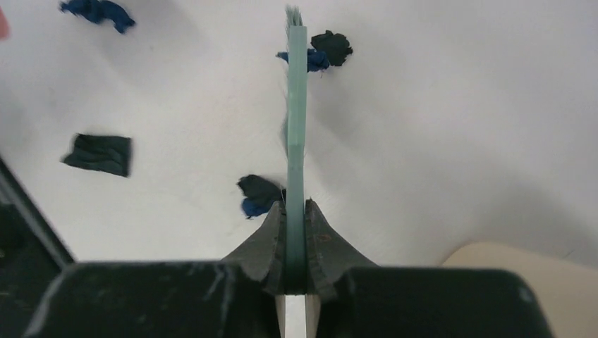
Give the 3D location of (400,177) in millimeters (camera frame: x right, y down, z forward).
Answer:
(115, 7, 346)

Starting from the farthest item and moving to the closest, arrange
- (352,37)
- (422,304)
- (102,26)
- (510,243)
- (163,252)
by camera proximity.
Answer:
(102,26), (163,252), (352,37), (510,243), (422,304)

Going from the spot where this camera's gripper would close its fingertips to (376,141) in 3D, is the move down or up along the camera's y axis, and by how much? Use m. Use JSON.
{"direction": "up", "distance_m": 0.053}

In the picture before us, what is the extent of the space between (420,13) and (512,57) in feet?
0.368

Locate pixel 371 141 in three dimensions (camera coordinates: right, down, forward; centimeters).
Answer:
(8.3, -3.5, 35.4)

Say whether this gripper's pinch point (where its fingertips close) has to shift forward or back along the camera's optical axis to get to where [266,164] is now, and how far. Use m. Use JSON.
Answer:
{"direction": "forward", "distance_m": 0.224}

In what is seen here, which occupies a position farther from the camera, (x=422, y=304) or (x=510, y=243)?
(x=510, y=243)

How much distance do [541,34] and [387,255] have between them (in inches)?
11.70

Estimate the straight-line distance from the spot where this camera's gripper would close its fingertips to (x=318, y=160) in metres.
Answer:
0.217

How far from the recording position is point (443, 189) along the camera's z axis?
0.338 meters

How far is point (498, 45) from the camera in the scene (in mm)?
337

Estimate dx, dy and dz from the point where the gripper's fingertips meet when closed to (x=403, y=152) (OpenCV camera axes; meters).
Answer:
(0.119, -0.040, 0.198)

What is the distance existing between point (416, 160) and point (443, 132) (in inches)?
1.70

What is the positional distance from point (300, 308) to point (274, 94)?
26.1 centimetres

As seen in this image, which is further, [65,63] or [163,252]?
[65,63]

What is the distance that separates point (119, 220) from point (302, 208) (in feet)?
1.230

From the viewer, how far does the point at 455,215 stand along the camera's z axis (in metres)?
0.334

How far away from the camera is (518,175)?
32.6cm

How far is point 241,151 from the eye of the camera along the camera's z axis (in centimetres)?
37.9

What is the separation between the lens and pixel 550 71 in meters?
0.327

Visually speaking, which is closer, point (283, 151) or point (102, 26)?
point (283, 151)

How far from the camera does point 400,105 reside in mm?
350

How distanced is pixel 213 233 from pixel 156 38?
273 millimetres

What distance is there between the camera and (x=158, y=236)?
0.393m

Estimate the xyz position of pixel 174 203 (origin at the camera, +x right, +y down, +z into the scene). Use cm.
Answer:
(-16.1, 4.2, 39.1)

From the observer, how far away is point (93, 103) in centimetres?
41.9

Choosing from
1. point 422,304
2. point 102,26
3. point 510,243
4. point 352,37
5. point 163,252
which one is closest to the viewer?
point 422,304
